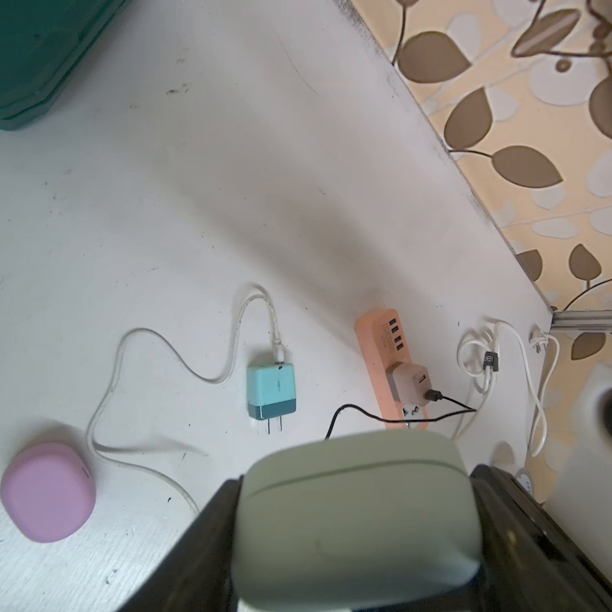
Is the teal charger seen at column 270, row 379 narrower than a width of 0.8 inches? Reply YES or NO.

NO

To bring the orange power strip seen at column 382, row 340 to the teal charger seen at column 270, row 379, is the motion to the right or to the left in the image?

left

